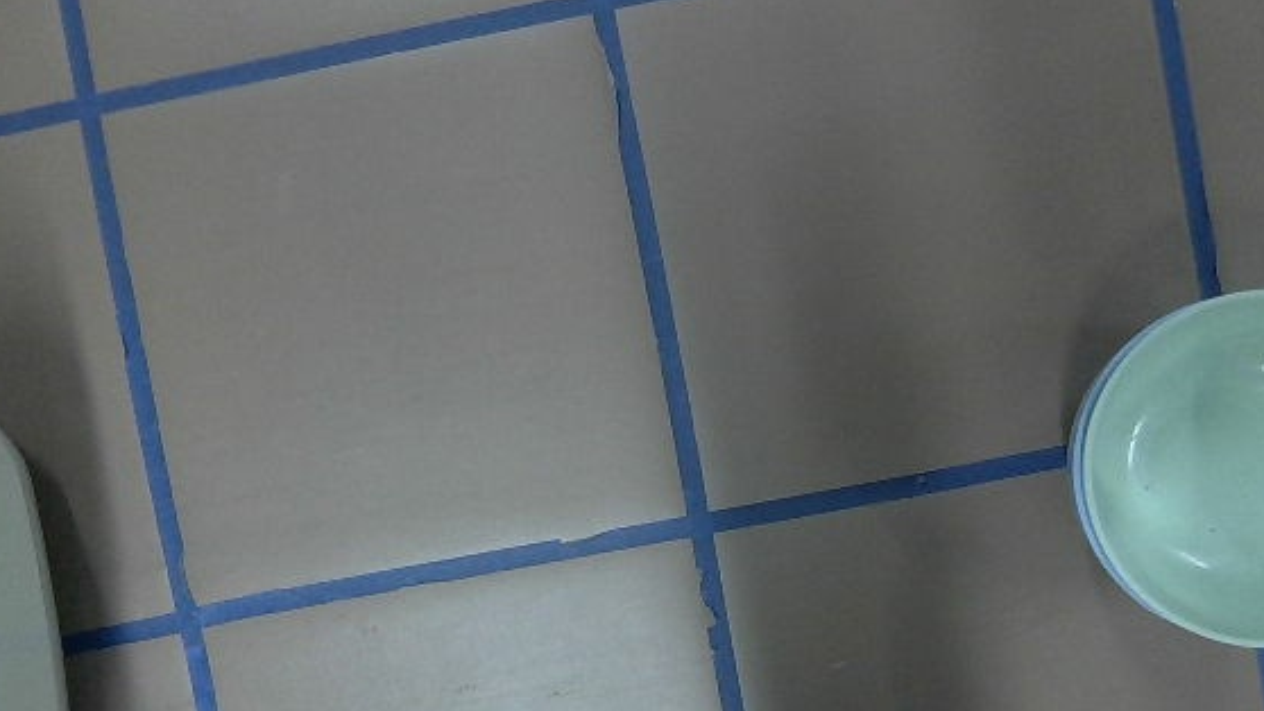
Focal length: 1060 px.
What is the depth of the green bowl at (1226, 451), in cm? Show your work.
True size ≈ 13.9 cm
Opposite edges: (1226, 297), (1226, 641)
Size in the image = 641 − 297 = 344 px
Depth = focal length × true size ÷ size in the image = 1060 × 13.9 ÷ 344 = 42.8 cm
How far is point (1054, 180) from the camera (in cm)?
46.5
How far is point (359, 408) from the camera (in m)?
0.480
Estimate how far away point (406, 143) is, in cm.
47.1
